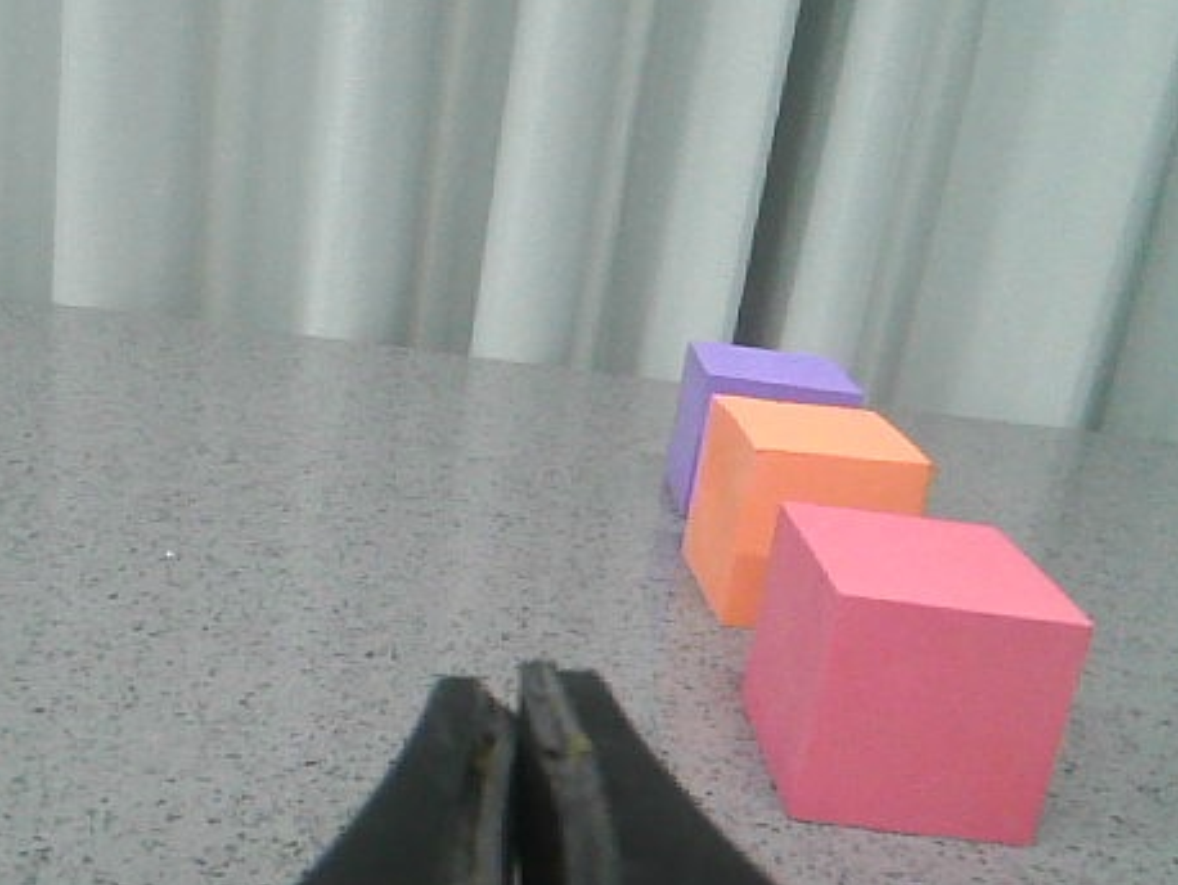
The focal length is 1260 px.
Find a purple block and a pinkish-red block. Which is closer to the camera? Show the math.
Purple block: at (718, 366), depth ≈ 49.6 cm
Pinkish-red block: at (916, 654), depth ≈ 29.3 cm
Comparison: 29.3 < 49.6
Answer: pinkish-red block
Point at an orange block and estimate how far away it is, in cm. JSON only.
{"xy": [770, 456], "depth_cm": 39.1}
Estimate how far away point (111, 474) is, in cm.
46.1
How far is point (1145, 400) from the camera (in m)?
0.771
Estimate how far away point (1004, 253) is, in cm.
72.3
